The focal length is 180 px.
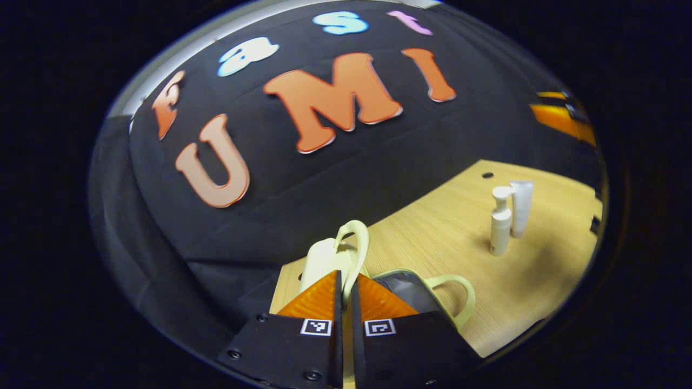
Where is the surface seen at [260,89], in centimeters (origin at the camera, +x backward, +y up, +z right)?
(-27.7, 26.9, -18.6)

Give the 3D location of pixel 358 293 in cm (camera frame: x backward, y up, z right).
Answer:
(-9.4, -6.9, 0.8)

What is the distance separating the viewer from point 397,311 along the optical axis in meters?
0.07

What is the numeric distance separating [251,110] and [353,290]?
40.6cm

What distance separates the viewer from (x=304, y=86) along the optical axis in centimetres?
29.2

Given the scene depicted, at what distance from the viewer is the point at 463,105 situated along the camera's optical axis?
0.38m

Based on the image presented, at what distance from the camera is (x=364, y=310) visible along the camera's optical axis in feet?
0.24

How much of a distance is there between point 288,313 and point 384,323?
4.9 centimetres

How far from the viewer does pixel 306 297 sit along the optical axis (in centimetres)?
8.7

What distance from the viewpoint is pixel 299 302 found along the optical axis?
0.08 m

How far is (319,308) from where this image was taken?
76mm

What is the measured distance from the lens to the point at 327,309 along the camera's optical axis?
0.243 feet

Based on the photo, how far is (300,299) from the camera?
85mm

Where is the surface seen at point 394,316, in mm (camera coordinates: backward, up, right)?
(-67, -70, 26)

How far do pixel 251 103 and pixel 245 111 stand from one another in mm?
24
